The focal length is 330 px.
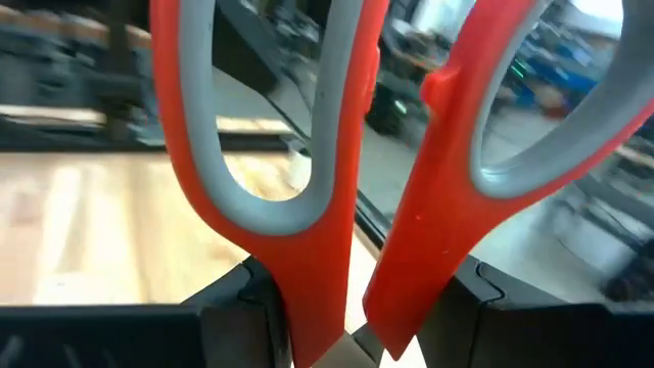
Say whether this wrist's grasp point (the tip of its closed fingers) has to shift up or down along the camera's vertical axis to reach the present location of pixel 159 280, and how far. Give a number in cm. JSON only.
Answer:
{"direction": "down", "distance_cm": 10.2}

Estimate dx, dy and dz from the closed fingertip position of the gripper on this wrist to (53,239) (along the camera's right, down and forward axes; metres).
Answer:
(-0.348, 0.054, 0.301)

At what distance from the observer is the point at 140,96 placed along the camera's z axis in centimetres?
56.5

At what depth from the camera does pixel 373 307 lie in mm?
79

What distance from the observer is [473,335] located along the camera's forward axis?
0.205 ft

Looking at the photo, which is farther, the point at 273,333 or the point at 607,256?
the point at 607,256

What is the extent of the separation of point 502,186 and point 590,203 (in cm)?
332.9

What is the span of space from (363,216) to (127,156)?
0.444 metres

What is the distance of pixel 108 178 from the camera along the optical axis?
539 mm

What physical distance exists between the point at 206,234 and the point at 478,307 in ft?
1.576

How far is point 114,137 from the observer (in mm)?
602

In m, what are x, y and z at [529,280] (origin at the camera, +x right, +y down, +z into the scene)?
(1.329, 0.645, 2.150)

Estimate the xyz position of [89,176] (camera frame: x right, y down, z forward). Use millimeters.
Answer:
(-378, -8, 530)

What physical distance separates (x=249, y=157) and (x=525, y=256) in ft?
7.874

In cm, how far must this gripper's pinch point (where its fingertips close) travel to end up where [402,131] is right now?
385.2

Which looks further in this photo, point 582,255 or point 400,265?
point 582,255

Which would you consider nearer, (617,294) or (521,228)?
(617,294)

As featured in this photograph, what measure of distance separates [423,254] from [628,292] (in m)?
2.917

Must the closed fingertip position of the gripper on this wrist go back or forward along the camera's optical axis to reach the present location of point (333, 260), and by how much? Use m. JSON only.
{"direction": "back", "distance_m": 0.041}

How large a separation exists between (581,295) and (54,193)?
276.6 cm

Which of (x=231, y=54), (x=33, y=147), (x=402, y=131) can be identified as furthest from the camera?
(x=402, y=131)

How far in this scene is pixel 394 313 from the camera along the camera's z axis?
0.078 m

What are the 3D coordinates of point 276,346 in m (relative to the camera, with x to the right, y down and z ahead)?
(-0.010, 0.034, 0.068)

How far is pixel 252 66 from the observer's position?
12.3 centimetres

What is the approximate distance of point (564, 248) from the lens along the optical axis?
264.2 centimetres

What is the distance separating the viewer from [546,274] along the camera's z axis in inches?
88.82

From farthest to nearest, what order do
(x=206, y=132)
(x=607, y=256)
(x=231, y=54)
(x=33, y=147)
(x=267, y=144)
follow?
(x=607, y=256) → (x=267, y=144) → (x=33, y=147) → (x=231, y=54) → (x=206, y=132)
